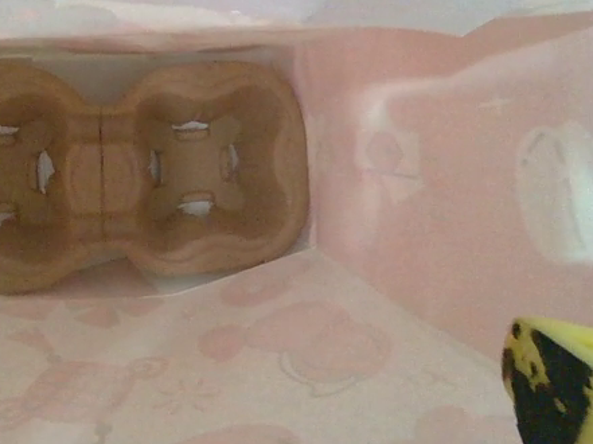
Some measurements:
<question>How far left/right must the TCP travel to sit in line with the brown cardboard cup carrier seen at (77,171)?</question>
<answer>80 mm to the left.</answer>
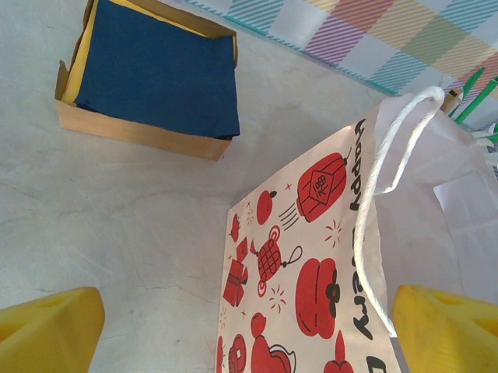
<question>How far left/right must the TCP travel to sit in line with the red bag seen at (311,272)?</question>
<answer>51 mm to the right.</answer>
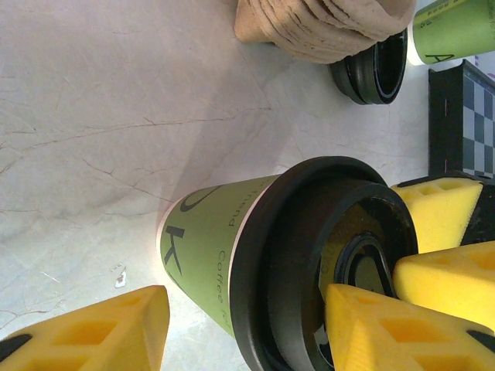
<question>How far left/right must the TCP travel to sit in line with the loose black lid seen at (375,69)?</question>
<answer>108 mm to the right.</answer>
